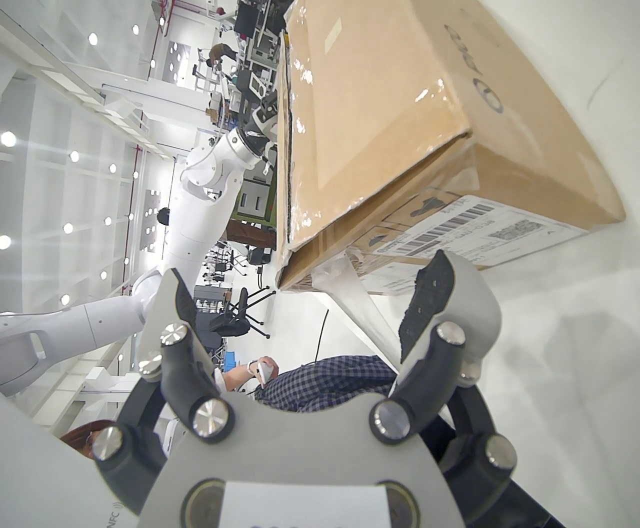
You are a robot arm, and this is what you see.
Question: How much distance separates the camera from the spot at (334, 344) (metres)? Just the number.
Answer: 1.570

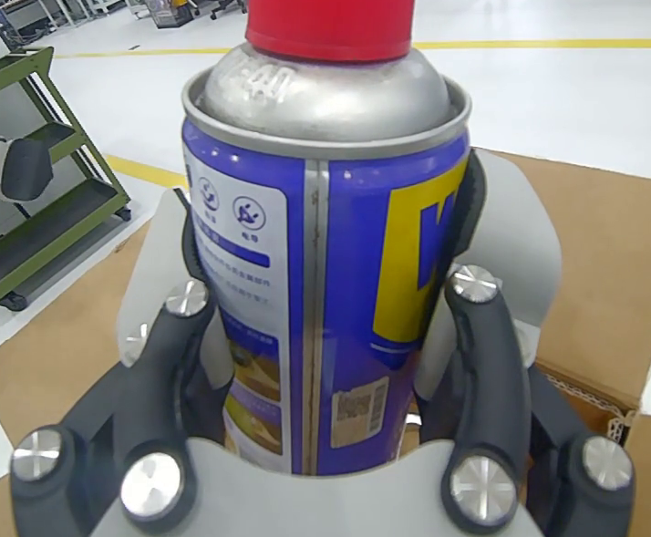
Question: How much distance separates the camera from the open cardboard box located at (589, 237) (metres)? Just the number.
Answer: 0.243

